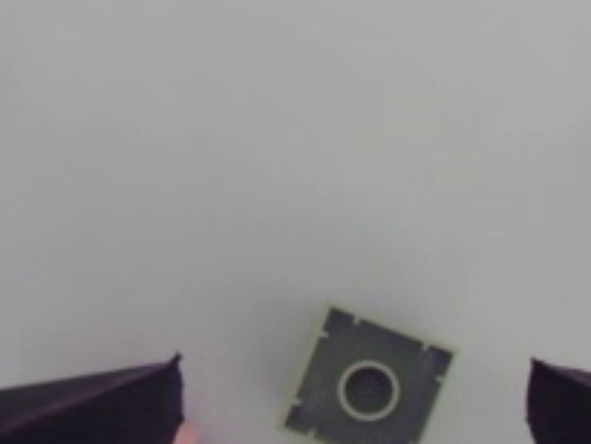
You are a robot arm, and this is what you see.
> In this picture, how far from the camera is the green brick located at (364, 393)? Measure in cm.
14.1 centimetres
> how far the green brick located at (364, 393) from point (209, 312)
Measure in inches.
1.9 inches
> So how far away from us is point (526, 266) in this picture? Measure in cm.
15.8 centimetres
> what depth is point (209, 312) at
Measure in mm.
166 millimetres
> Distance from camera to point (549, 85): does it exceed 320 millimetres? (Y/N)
N
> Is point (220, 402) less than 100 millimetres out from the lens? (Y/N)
N
